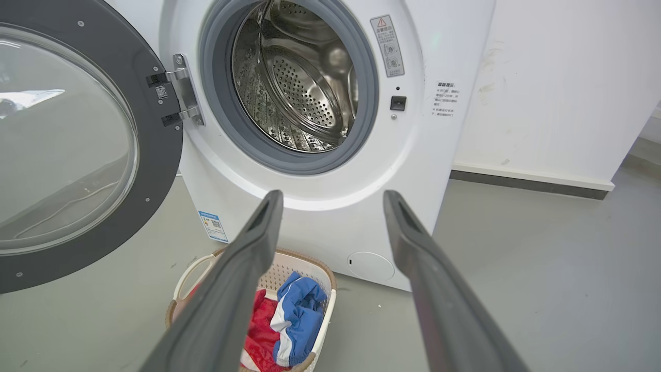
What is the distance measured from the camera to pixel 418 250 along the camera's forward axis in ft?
0.27

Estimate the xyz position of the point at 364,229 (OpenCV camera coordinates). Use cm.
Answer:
(8.0, 9.6, 54.2)

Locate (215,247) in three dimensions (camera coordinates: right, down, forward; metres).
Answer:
(-0.344, 0.195, 0.786)

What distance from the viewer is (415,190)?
44.8cm

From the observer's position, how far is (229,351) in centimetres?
6.2

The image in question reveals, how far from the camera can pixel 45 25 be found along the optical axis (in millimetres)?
314

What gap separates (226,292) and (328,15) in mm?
392

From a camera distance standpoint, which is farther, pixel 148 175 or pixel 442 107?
pixel 148 175

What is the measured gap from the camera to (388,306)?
61.8 cm

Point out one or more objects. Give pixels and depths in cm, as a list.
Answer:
- wall (557, 78): 75.1 cm

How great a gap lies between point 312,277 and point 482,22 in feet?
1.75

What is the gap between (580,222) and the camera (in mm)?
813

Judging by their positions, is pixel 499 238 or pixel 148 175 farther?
pixel 499 238

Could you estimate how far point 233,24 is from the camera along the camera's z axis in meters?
0.44

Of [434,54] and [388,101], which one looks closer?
[434,54]

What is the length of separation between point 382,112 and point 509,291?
585 millimetres

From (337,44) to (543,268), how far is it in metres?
0.84

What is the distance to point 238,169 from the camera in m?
0.59
